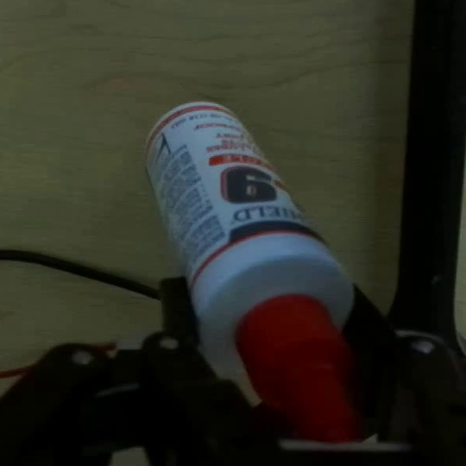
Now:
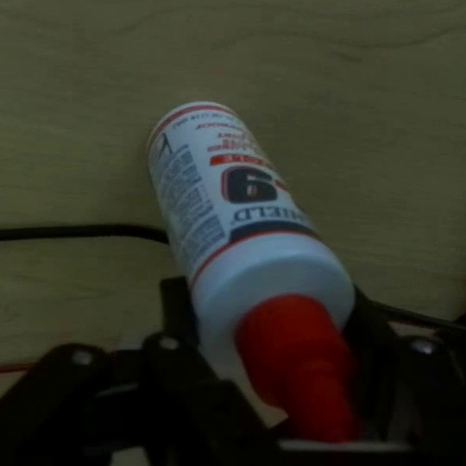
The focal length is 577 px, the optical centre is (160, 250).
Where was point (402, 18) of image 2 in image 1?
[259, 62]
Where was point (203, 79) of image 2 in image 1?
[75, 116]
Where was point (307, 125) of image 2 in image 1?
hidden
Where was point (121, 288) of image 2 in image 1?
[18, 309]
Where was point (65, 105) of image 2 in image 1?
out of view
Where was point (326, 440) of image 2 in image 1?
on the gripper
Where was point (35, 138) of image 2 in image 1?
out of view
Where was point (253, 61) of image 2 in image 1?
[120, 101]
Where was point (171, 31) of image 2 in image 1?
[39, 74]
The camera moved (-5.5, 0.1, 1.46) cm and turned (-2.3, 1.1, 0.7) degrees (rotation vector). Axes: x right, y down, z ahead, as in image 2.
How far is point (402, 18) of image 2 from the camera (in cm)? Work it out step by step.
Same point in image 1: (259, 62)
Lens distortion: small
Without the rotation = (259, 62) rotated by (2.3, -1.1, -0.7) degrees = (246, 36)
Shift in x = 246 - 402 = -156 px
Pixels from centre = 246 - 160 = 86 px
Depth = (focal length * move right - pixels from centre * move ahead) / shift = (577 * (-5.5) - 86 * 1.46) / (-156) = (-3173.5 - 125.56) / (-156) = -3299.06 / (-156) = 21.1 cm
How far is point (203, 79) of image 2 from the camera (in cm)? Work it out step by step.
Same point in image 1: (75, 116)
Lens distortion: small
Without the rotation = (75, 116) rotated by (2.3, -1.1, -0.7) degrees = (61, 92)
Shift in x = 61 - 203 = -142 px
Pixels from centre = 61 - 160 = -99 px
Depth = (focal length * move right - pixels from centre * move ahead) / shift = (577 * (-5.5) - (-99) * 1.46) / (-142) = (-3173.5 - (-144.54)) / (-142) = -3028.96 / (-142) = 21.3 cm
